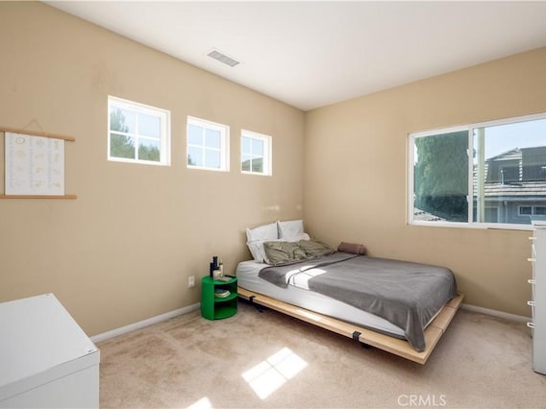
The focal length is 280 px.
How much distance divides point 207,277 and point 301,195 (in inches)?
92.3

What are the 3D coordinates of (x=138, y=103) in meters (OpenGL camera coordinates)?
(-1.36, 1.03, -2.86)

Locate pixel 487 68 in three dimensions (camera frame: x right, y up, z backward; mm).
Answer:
(2448, 1547, -3153)

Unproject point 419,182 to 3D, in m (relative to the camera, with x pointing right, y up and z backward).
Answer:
(2.00, 0.29, -3.78)

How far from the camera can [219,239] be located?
11.7 feet

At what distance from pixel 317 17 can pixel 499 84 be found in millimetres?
2255

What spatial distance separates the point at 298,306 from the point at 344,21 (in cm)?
276

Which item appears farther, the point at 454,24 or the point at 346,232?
the point at 346,232

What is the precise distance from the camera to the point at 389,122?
3893 mm

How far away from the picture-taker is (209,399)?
1.84 meters

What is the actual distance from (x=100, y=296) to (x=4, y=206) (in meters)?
1.05

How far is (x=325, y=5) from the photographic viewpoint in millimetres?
2285

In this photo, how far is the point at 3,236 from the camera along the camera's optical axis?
214 cm

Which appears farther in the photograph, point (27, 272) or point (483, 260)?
point (483, 260)

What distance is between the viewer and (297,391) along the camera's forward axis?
192 cm

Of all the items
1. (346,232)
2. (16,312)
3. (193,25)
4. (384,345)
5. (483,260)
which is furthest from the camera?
(346,232)

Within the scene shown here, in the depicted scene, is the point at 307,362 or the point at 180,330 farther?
the point at 180,330

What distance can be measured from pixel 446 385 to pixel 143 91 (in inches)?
144

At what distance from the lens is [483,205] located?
329 centimetres

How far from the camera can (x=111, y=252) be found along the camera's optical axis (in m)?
2.68

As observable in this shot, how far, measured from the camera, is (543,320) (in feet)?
6.78

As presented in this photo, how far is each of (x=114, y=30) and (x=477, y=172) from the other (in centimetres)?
420

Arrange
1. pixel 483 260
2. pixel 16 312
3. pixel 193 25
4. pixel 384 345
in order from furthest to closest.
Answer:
pixel 483 260
pixel 193 25
pixel 384 345
pixel 16 312
